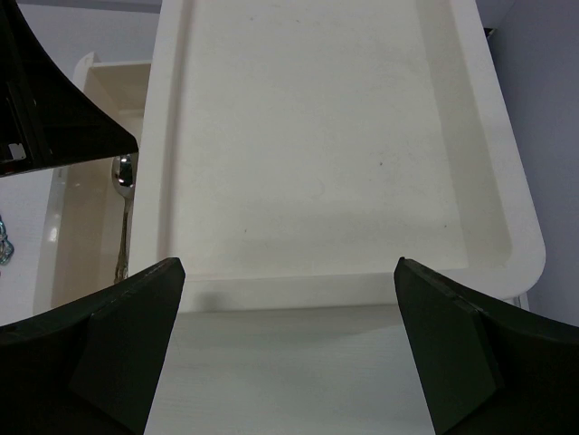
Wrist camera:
Taking depth into account, the wide shallow white plastic drawer near x=317, y=136 and the spot at pixel x=536, y=114 are 17.1 inches apart.
The distance between the camera and the wide shallow white plastic drawer near x=317, y=136 comes out to 8.4 inches.
In the depth comparison of the spot at pixel x=14, y=383 and the spot at pixel x=378, y=411, the closer one is the spot at pixel x=14, y=383.
A string stretched from the spot at pixel x=378, y=411 to the spot at pixel x=399, y=301 would measure 11.8 inches.
